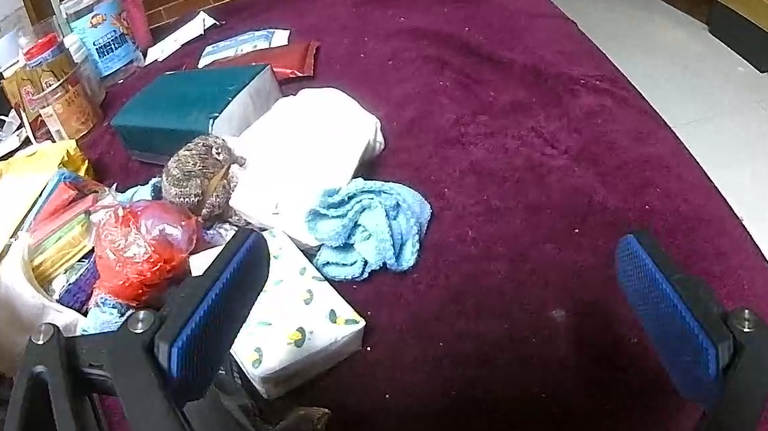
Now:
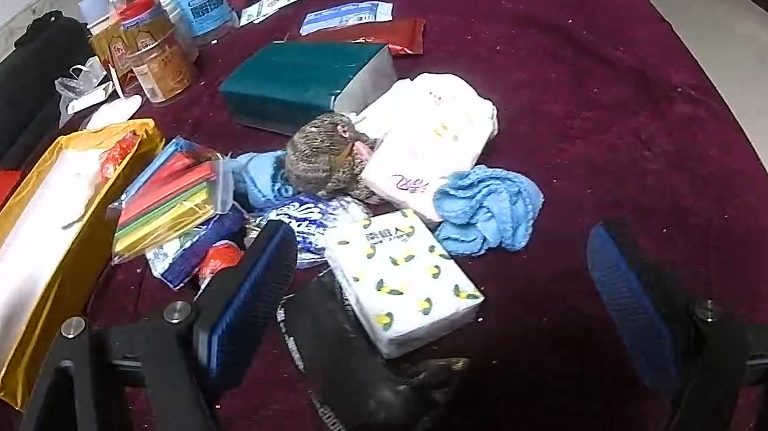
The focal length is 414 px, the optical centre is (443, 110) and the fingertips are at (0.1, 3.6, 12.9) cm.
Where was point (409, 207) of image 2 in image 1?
[283, 230]
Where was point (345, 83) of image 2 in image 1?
[224, 105]
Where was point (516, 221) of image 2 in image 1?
[399, 238]
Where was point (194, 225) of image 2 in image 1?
[77, 259]
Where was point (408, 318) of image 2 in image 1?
[278, 353]
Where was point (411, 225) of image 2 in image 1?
[279, 246]
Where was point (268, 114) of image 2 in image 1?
[155, 145]
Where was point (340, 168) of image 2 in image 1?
[213, 193]
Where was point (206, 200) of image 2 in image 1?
[82, 233]
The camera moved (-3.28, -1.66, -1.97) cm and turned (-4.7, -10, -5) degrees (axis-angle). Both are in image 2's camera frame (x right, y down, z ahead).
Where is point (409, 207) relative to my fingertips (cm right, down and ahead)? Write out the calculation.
In image 1: (283, 230)
Lens distortion: too large to triangulate
Estimated depth ≈ 23.4 cm
Right of the camera = (x - centre x) × depth / focal length = (409 - 443) × 23.4 / 414 = -1.9 cm
Down from the camera = (y - centre y) × depth / focal length = (207 - 110) × 23.4 / 414 = 5.5 cm
Offset = (right, down, depth) - fingertips = (-1.9, 5.5, 23.4) - (0.1, 3.6, 12.9) = (-2.0, 1.9, 10.5) cm
If I closed now, would that point be between the fingertips? no
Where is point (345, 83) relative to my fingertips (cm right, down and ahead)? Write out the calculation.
In image 1: (224, 105)
Lens distortion: too large to triangulate
Estimated depth ≈ 30.6 cm
Right of the camera ≈ -7.4 cm
Down from the camera ≈ -2.0 cm
Offset = (right, down, depth) - fingertips = (-7.4, -2.0, 30.6) - (0.1, 3.6, 12.9) = (-7.5, -5.6, 17.7) cm
If I closed now, would that point be between the fingertips? no
